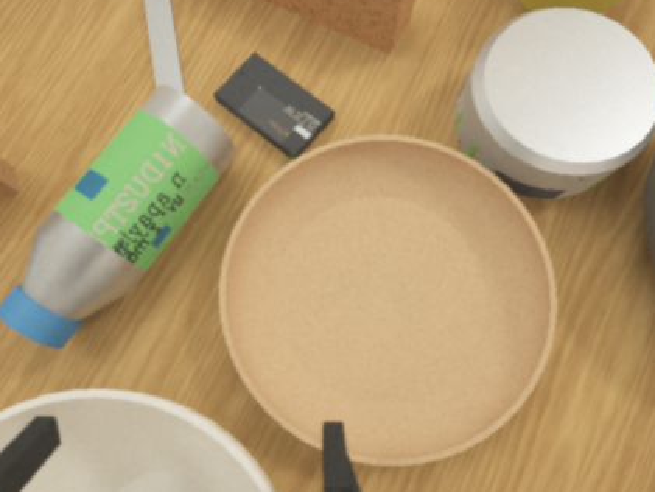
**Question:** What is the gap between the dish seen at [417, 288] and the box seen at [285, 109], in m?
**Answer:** 0.014

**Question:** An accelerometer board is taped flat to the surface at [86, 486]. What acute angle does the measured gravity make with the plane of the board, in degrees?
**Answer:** 40

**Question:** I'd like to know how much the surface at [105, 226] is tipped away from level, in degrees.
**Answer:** 25

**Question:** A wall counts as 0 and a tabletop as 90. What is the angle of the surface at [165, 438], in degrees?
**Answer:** 36

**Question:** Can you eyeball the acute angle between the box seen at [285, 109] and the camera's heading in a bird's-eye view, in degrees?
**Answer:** 53

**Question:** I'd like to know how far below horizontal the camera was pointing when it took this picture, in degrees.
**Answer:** 73

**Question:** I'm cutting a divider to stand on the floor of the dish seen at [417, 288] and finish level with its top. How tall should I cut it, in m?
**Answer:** 0.019

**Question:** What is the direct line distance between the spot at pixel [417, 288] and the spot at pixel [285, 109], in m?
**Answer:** 0.113

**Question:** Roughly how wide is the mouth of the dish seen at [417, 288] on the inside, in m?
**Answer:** 0.141

